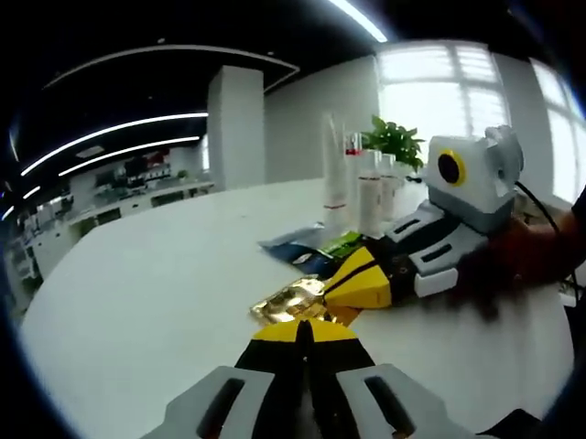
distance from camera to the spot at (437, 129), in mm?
1588
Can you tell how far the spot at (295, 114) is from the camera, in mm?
3006
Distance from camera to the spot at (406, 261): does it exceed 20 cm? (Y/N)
N
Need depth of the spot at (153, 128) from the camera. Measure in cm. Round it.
328
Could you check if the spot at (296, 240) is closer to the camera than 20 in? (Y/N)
Y
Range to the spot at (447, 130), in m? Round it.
1.50
